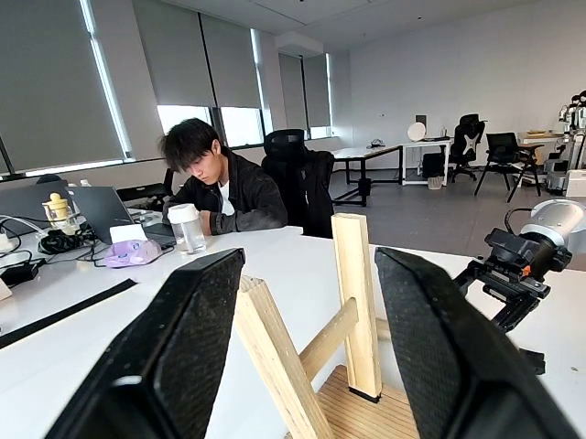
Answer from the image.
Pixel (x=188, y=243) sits 32.9 inches from the camera.
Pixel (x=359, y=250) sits 11.0 inches from the camera.
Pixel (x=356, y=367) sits 13.0 inches from the camera.
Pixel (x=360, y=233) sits 10.7 inches from the camera.
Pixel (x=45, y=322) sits 23.1 inches from the camera.
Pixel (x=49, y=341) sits 20.8 inches from the camera.
